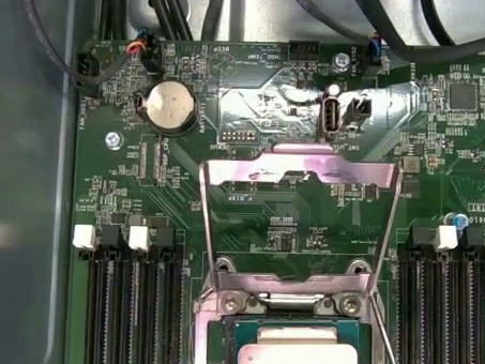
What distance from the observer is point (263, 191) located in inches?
6.99

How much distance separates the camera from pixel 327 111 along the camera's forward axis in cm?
17.1

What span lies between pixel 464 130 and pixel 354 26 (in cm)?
7.0

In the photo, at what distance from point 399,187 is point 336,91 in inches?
1.86

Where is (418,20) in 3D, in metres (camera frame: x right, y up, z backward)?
(0.083, 0.076, -0.197)

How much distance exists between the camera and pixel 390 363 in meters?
0.16

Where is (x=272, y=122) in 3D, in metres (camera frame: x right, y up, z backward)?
(0.013, 0.025, -0.181)

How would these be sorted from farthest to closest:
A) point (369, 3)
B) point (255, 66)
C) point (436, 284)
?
point (255, 66) > point (436, 284) > point (369, 3)

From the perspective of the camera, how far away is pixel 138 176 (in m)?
0.18

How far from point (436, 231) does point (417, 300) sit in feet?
0.10

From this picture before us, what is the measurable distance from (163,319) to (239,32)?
13.3 cm

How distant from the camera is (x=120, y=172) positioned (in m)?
0.18

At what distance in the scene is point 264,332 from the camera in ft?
0.50

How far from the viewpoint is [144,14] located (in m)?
0.21

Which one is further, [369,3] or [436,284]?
[436,284]

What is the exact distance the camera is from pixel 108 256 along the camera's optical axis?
0.561ft

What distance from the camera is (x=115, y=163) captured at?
183mm

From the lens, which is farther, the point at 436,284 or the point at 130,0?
the point at 130,0

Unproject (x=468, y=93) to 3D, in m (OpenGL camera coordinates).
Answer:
(0.097, 0.038, -0.177)

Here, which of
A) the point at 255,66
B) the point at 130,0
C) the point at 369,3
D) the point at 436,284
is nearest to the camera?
the point at 369,3

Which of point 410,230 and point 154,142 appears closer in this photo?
point 410,230

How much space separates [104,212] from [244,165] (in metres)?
0.08
